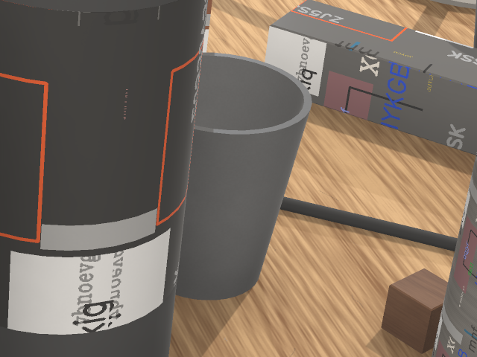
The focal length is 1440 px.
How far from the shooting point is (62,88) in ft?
1.401

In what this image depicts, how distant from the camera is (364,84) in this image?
0.717 metres

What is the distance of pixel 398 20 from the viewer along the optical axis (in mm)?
845

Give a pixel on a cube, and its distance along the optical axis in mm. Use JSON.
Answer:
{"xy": [415, 309], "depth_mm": 549}

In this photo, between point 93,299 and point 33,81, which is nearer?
point 33,81

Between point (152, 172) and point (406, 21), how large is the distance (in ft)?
1.370

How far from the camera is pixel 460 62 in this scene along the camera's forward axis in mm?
713

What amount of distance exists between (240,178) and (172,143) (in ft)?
0.259

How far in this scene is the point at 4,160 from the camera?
44.1cm

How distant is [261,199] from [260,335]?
5.3 centimetres

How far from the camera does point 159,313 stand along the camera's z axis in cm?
49.5

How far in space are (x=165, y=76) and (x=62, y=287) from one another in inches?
3.06

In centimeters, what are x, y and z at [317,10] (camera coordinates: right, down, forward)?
(4.1, -8.8, 75.0)

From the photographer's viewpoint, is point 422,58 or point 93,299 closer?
point 93,299

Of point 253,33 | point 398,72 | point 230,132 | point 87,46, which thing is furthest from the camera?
point 253,33

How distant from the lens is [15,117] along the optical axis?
433 millimetres

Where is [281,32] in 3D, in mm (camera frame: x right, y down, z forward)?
(22, -74, 726)

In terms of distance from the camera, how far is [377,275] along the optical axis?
1.966ft
